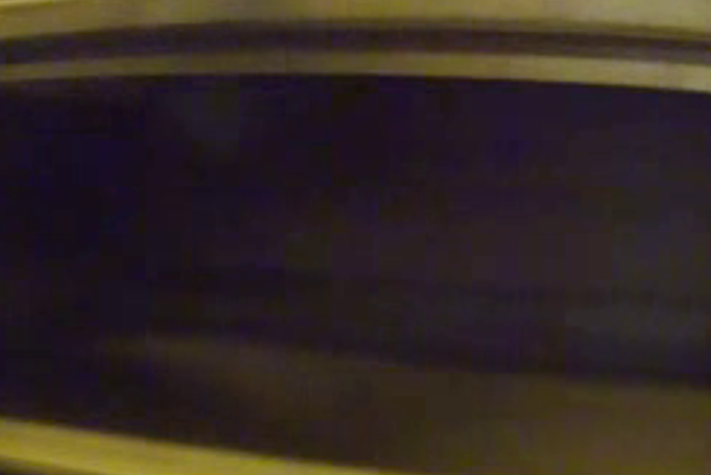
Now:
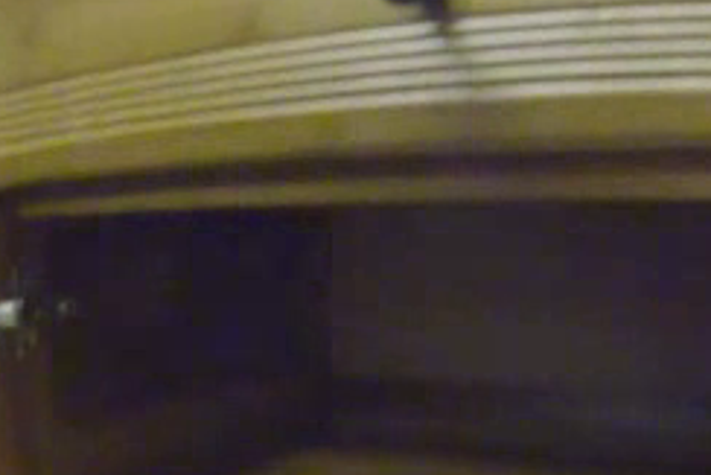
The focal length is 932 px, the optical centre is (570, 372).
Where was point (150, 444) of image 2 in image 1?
out of view
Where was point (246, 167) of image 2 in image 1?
[54, 49]
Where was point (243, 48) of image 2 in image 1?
out of view
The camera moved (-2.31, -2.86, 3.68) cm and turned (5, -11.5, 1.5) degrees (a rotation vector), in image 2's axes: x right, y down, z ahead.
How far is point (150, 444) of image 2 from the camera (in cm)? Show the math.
In image 1: out of view, so can't triangulate
Depth by eye ≈ 52.8 cm
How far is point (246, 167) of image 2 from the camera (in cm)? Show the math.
In image 1: (54, 49)
Lens distortion: too large to triangulate
Depth by eye ≈ 36.0 cm
